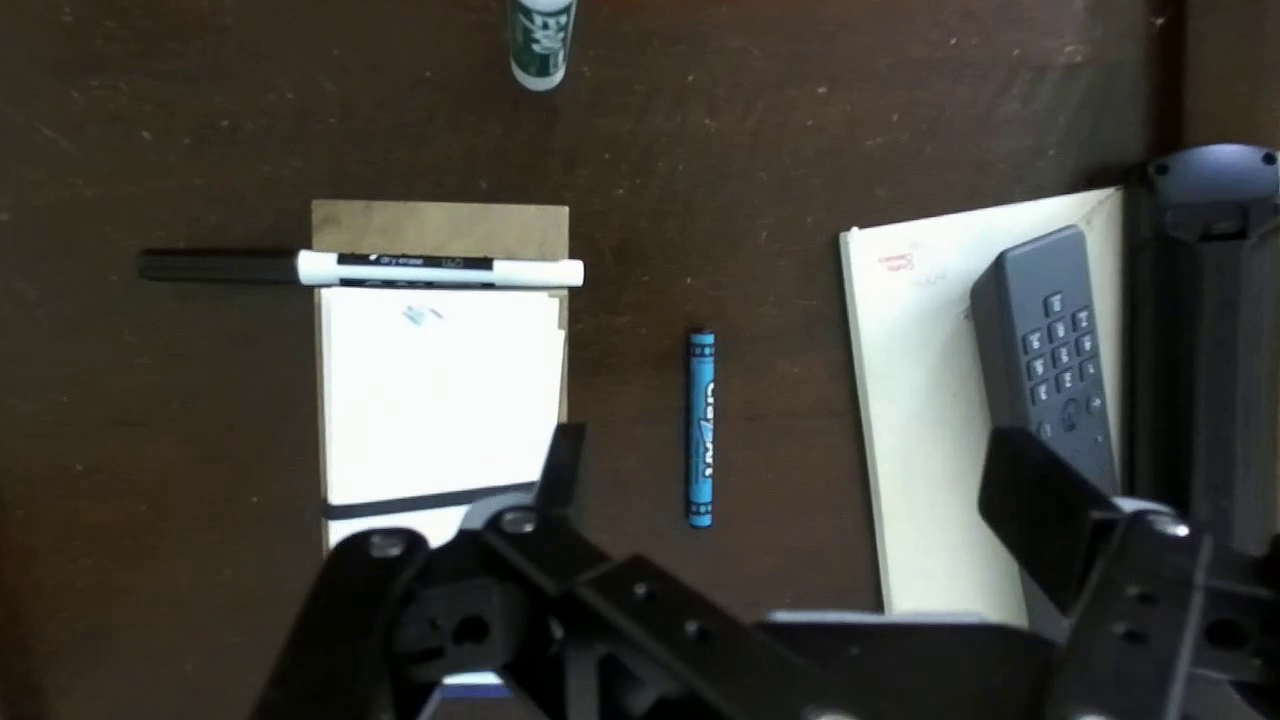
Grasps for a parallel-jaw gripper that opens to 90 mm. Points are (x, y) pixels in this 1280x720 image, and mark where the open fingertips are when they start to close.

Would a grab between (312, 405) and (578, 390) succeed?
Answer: Yes

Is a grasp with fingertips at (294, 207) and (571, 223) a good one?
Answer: No

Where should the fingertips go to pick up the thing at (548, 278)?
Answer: [[312, 350], [578, 317]]

